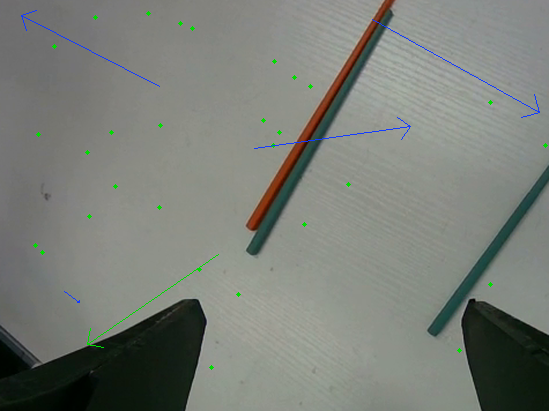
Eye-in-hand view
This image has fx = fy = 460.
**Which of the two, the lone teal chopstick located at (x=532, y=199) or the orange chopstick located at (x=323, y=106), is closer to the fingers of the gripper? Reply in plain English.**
The lone teal chopstick, it's closer.

